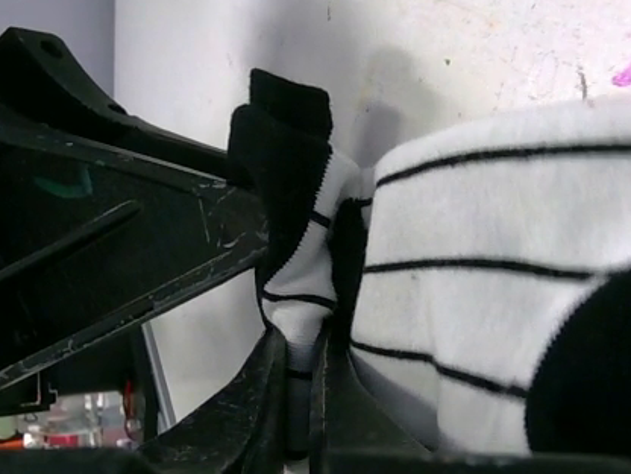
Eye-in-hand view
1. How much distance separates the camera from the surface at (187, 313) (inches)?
13.4 inches.
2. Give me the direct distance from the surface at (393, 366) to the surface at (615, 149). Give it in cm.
6.2 centimetres.
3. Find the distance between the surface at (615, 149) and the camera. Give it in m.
0.075 metres.
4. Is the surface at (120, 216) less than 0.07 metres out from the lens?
Nope.
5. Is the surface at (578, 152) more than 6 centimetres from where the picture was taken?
Yep.
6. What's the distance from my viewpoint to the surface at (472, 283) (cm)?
9.9 centimetres.
